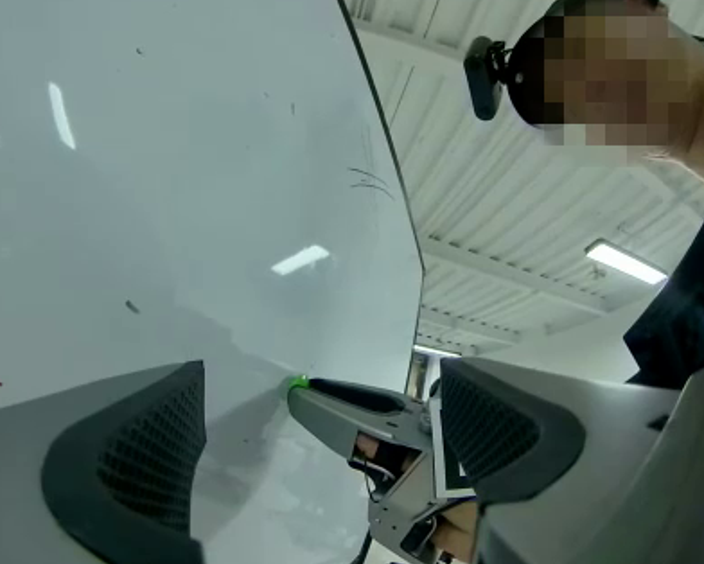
What distance separates the point at column 225, row 315 from the camera?
17.3cm
distance from camera to the point at column 352, row 88?
33.2cm
depth from camera for the point at column 387, row 162
49.9cm
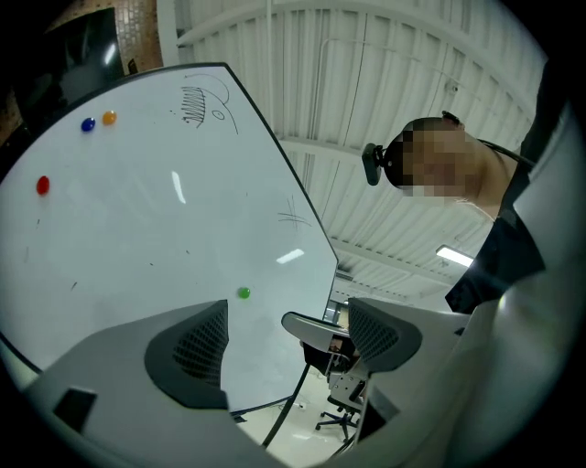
What distance separates the point at column 169, row 281 from the camera?
20.6cm
distance from camera to the point at column 348, row 138?
130.7cm
depth from camera for the point at column 355, row 314
7.5cm
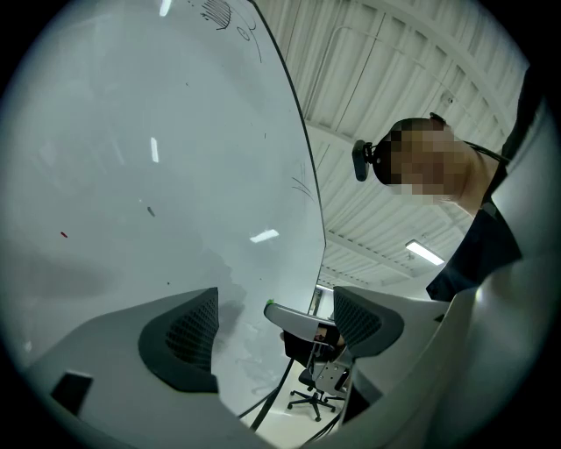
What distance separates the point at column 353, row 242 from the camera?
268.1cm
distance from camera to the point at column 257, row 247?
22.1cm
depth from camera for the point at column 167, row 146
8.4cm
